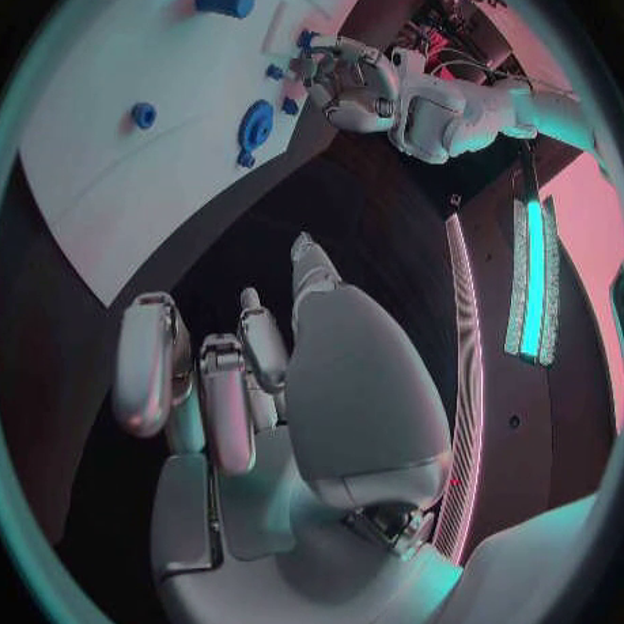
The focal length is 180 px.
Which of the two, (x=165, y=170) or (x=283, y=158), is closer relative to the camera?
(x=165, y=170)

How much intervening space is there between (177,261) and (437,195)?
118.55 inches

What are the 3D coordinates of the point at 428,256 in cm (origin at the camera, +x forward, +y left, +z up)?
(140.0, -103.4, 39.8)

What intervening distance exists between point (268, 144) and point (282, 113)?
5.2 centimetres

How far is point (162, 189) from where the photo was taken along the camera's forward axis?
129 mm

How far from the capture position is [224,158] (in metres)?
0.193

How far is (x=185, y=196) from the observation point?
0.170m

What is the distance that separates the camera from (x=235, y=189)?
0.283 m

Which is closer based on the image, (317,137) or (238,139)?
(238,139)

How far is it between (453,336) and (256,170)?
1624 millimetres

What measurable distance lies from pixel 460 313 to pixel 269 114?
1840 mm

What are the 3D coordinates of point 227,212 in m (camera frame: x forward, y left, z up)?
(0.308, 0.160, 0.153)

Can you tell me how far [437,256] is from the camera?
1.502 meters

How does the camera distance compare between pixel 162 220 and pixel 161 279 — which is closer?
pixel 162 220

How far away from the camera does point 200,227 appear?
0.818 feet

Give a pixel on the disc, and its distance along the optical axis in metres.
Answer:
[256,128], 0.187 metres

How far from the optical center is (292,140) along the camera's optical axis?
349 millimetres

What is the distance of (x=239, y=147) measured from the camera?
0.206m
